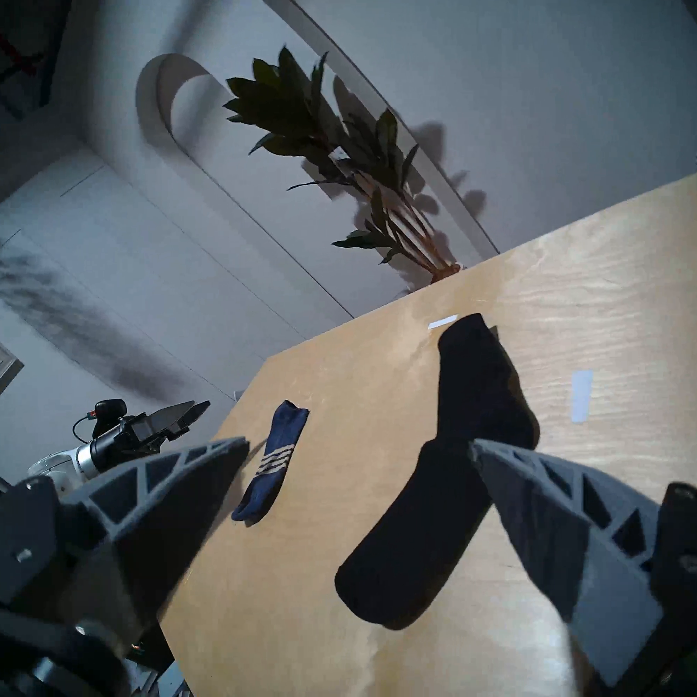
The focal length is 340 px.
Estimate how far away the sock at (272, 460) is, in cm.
49.4
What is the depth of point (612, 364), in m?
0.229
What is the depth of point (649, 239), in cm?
26.8
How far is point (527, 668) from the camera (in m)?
0.143
